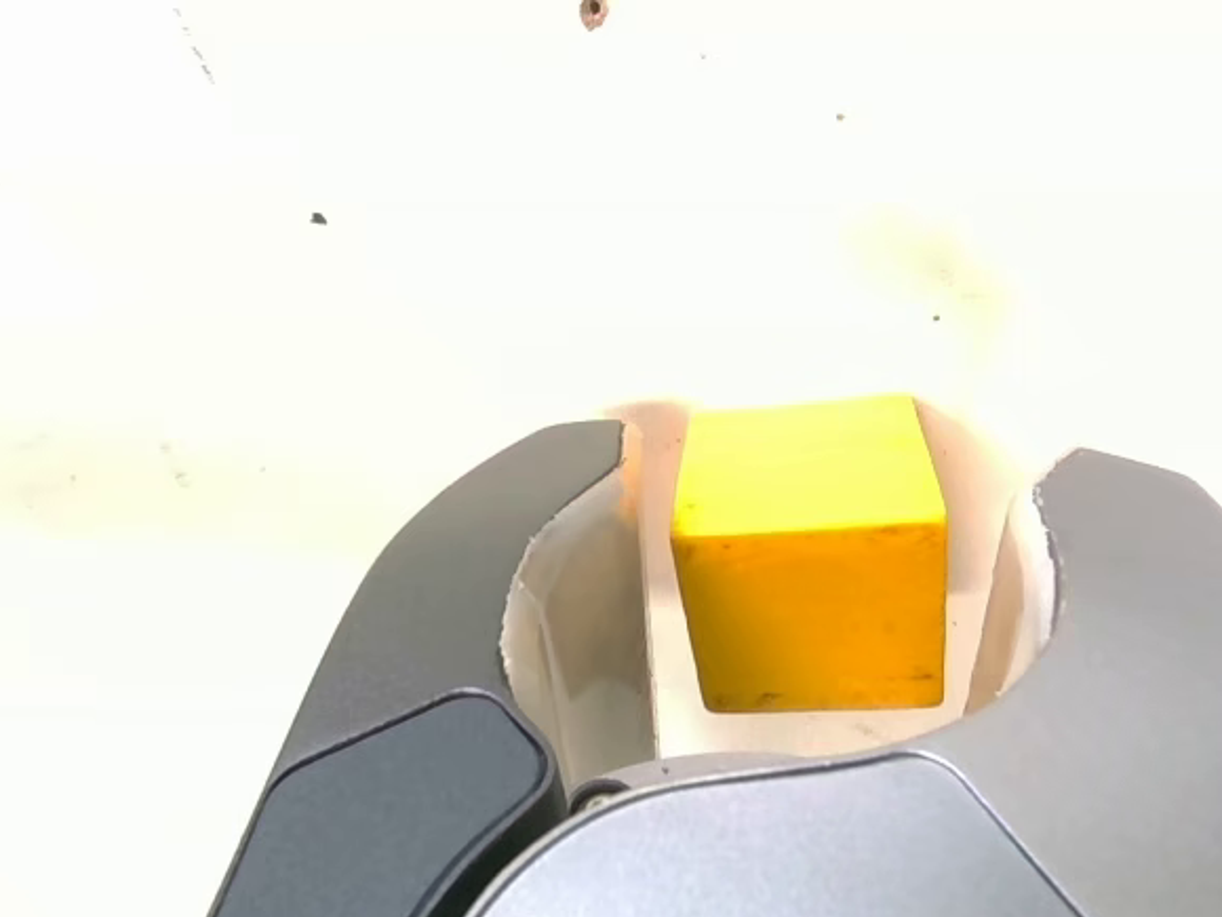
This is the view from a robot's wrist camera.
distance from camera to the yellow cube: 11.8 centimetres
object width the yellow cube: 3.8 centimetres
